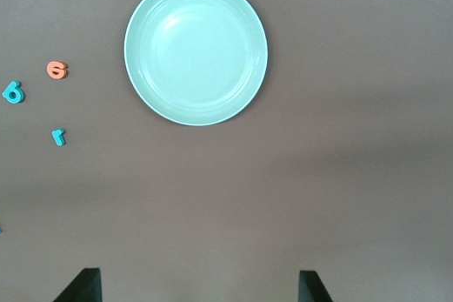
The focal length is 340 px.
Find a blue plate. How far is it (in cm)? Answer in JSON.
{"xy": [197, 45], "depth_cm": 48.1}
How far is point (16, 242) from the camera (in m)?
0.606
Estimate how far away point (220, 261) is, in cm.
61.6
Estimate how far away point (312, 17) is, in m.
0.471
